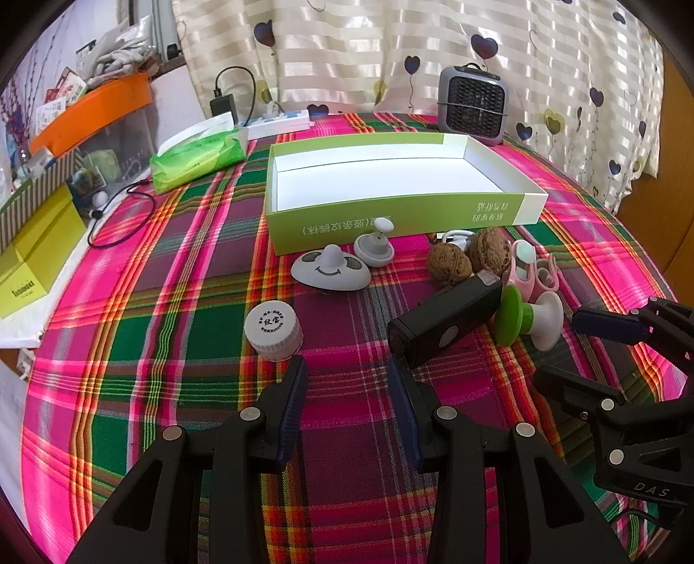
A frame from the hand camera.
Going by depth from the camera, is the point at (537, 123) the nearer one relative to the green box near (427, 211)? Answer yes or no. no
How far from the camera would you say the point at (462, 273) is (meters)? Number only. 0.141
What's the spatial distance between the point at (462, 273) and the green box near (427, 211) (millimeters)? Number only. 56
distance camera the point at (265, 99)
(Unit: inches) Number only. 16.3
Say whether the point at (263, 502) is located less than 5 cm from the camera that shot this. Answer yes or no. no
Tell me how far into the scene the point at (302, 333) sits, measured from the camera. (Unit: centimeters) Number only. 13.6
